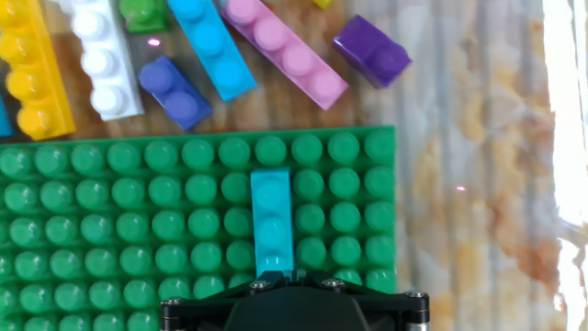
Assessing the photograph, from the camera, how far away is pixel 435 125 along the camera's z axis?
1.303 ft

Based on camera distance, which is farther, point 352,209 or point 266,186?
point 352,209

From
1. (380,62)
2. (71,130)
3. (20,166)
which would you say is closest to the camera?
(380,62)

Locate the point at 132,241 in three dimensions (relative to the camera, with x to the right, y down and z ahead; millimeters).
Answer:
(-149, 63, 377)

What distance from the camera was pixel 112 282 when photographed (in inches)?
15.21

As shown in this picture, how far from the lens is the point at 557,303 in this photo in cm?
42.8

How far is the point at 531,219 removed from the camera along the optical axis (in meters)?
0.413

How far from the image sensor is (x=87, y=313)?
39.0 centimetres

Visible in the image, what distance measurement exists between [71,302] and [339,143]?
28.3 cm

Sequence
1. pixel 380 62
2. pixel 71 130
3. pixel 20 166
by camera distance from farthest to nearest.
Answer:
pixel 71 130
pixel 20 166
pixel 380 62

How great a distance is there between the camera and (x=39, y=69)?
369 millimetres

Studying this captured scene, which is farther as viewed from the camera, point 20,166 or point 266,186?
point 20,166

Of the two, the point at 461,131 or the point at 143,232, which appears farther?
the point at 461,131

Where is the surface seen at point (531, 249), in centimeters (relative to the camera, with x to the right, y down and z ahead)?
(23.5, 7.8, 41.8)

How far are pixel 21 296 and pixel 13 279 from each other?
2.0 cm

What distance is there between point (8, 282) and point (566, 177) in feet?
1.777

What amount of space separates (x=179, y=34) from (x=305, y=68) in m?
0.126

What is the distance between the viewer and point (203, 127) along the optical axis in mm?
395

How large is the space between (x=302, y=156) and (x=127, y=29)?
0.661 feet

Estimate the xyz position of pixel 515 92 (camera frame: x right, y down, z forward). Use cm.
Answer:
(20.6, -7.4, 39.3)

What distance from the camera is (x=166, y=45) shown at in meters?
0.385

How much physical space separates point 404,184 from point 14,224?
36.1 centimetres

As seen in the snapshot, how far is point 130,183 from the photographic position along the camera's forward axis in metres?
0.364
